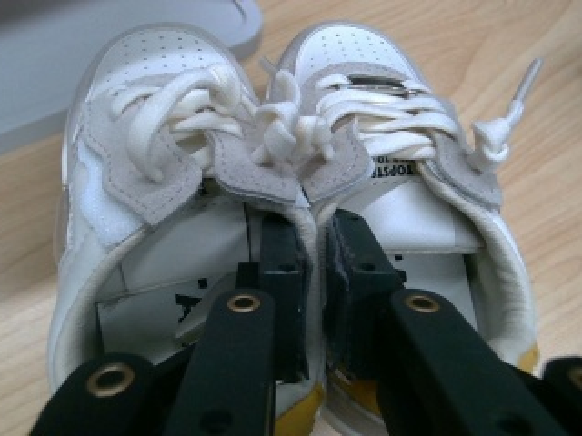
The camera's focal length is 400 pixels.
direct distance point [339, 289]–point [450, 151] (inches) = 2.1
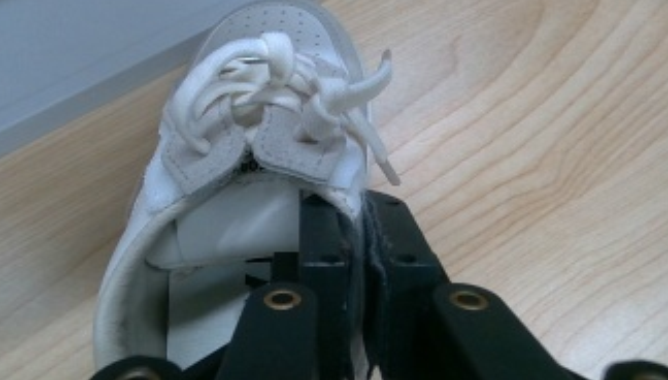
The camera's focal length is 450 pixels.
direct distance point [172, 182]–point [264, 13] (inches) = 2.6
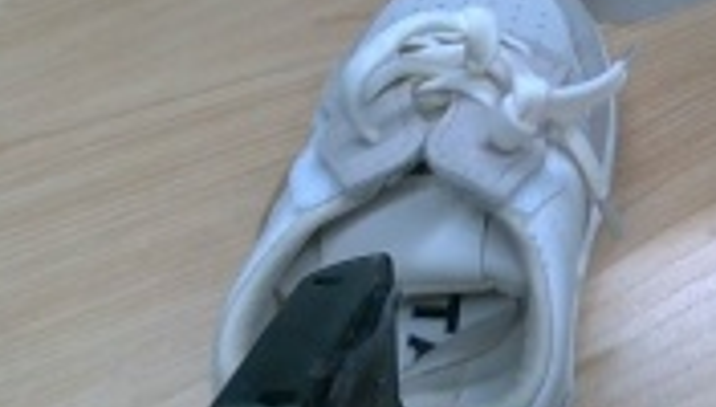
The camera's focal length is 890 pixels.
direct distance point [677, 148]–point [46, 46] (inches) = 7.6
